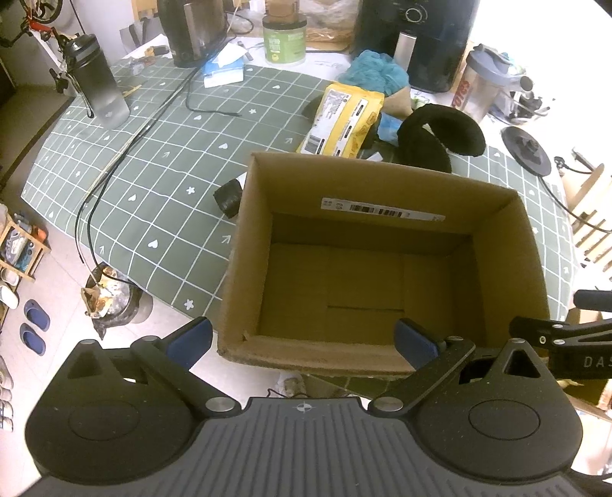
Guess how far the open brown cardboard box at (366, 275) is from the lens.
33.9 cm
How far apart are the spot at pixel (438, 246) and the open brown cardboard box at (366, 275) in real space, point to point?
9.5 cm
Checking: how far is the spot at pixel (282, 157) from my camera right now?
21.0 cm
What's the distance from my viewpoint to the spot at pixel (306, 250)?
34.8 cm
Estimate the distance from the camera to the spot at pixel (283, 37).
45.6 cm
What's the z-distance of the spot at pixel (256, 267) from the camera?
23.8 cm
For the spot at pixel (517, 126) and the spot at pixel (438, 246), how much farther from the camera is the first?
16.8 cm
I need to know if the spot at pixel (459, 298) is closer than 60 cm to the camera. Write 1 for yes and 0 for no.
1
